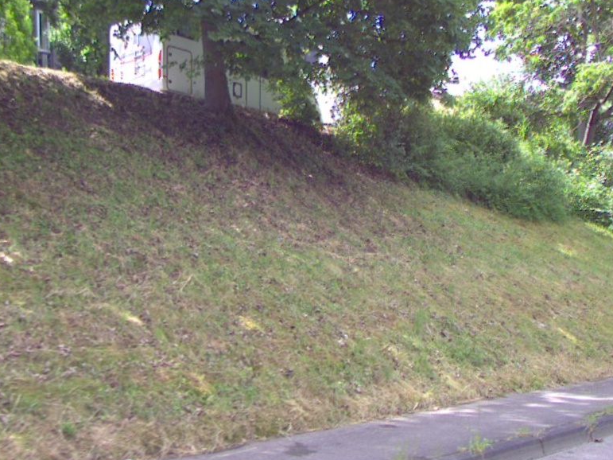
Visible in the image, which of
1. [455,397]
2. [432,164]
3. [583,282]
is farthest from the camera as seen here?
[432,164]

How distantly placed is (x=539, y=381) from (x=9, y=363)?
7038 mm

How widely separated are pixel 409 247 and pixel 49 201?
6680 mm

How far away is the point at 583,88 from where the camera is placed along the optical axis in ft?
89.2

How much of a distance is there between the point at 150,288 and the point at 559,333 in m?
6.89

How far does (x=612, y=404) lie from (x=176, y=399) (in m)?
4.82

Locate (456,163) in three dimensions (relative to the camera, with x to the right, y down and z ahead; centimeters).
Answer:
(390, -167, 2230)

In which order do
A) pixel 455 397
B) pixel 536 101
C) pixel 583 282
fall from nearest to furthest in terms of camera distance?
pixel 455 397 < pixel 583 282 < pixel 536 101

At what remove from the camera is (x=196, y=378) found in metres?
7.08

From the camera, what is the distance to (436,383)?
30.1ft

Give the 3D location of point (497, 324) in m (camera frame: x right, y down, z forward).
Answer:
(2.68, 1.32, 11.92)

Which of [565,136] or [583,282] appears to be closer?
[583,282]

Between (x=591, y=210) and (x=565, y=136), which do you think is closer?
(x=591, y=210)

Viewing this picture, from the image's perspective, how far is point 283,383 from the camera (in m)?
7.61

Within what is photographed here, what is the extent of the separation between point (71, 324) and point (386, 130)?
15.6 meters

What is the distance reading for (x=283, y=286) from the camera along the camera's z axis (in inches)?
406

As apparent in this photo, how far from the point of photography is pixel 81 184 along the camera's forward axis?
11.0m

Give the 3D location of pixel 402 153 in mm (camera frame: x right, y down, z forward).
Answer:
(2287, -1774, 20333)

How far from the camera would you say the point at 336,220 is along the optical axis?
14.5m

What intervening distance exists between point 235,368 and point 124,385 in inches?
51.3

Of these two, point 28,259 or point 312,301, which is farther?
point 312,301

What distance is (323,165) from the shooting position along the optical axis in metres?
18.0

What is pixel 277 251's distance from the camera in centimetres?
1149
